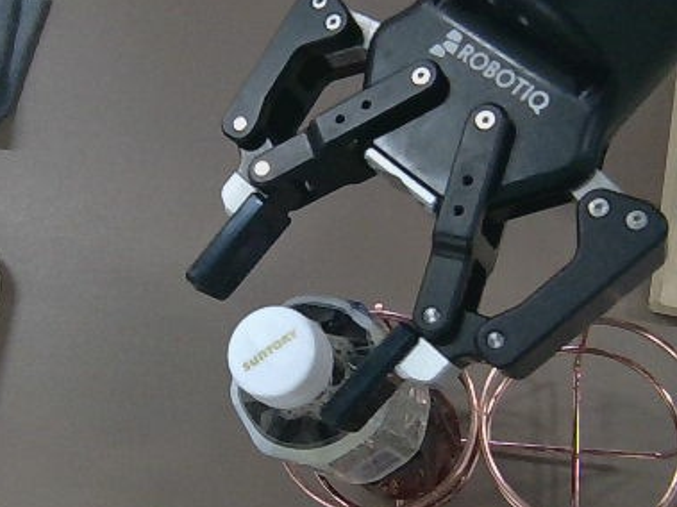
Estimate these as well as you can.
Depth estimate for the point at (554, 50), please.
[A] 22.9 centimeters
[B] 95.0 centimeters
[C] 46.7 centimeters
A
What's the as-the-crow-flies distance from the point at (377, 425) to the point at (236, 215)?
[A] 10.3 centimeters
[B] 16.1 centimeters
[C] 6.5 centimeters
A
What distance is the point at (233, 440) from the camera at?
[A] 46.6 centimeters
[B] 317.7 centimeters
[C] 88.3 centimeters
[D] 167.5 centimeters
A
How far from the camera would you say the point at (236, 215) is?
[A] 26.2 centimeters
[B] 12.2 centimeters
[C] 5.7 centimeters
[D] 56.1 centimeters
A
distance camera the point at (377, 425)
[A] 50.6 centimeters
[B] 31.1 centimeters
B
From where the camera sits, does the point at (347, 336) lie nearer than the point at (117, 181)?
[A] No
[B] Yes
B
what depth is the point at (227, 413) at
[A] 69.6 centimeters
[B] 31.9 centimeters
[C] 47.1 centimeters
C
